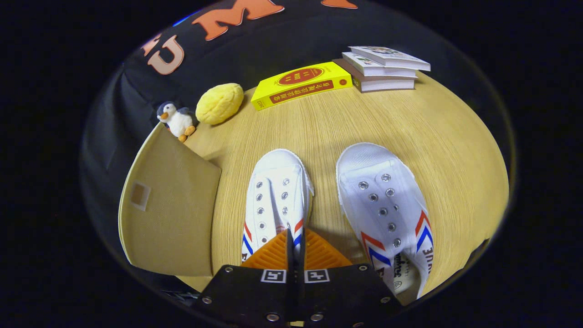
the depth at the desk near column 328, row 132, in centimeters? 24.9 cm
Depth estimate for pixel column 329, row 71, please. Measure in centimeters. 31.1 cm
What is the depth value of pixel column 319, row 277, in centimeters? 6.0 cm
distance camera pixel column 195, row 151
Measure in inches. 15.9 in
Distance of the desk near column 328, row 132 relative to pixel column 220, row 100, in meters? 0.329 m
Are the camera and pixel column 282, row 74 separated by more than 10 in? yes
